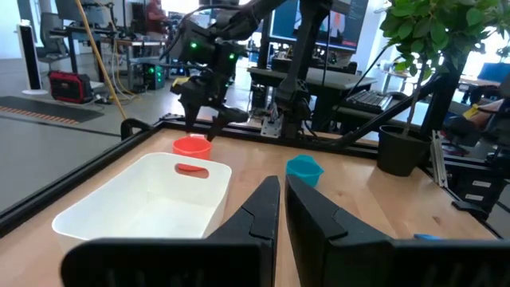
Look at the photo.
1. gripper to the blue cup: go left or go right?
Right.
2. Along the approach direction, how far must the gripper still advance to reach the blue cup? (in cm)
38.9cm.
